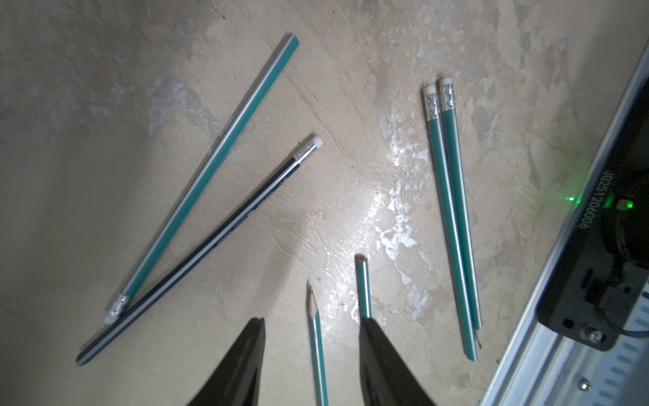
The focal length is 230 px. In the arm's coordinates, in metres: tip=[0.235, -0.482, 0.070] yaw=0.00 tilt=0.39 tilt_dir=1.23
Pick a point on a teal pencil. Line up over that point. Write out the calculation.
Teal pencil: at (312, 308)
Spot straight below the gripper: (307, 276)
Gap right in the image ≈ 0.004 m
Gap up in the image ≈ -0.020 m
Image right, in the arm's axes = (cos(yaw), sin(yaw)) = (cos(0.00), sin(0.00)) = (1.000, 0.000)
Image up, in the arm's axes = (-sin(yaw), cos(yaw)) = (0.000, 1.000)
Move = gap right · image right + gap up · image up = 0.004 · (1.000, 0.000) + (-0.020) · (0.000, 1.000) = (0.004, -0.020) m
New position = tip + move = (0.235, -0.482) + (0.004, -0.020) = (0.239, -0.502) m
Distance to move = √(0.004² + (-0.020)²) = 0.02040 m
Lined up already (within 0.02 m)? 0.02040 ≥ 0.02, so no
